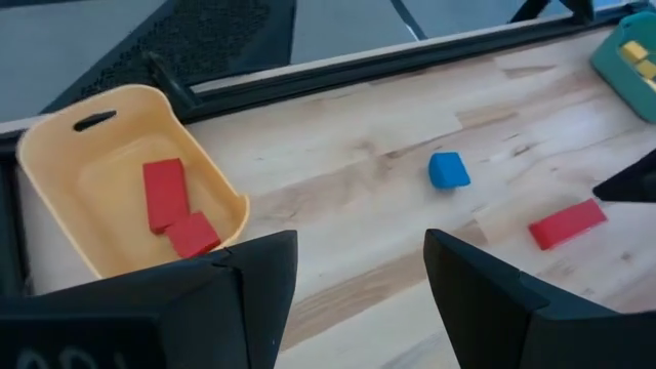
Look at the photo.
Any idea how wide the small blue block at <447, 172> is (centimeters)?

To fit around the small blue block at <447, 172>, the fingers should spread 3.7 cm.

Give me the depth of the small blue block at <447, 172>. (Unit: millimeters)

The small blue block at <447, 172> is at a depth of 339 mm.

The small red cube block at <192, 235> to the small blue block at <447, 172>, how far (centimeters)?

Straight-line distance, the small red cube block at <192, 235> to the small blue block at <447, 172>: 24.7 cm.

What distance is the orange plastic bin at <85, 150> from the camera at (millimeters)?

The orange plastic bin at <85, 150> is at a depth of 270 mm.

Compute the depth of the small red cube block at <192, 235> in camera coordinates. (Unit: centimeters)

The estimated depth of the small red cube block at <192, 235> from the camera is 25.5 cm.

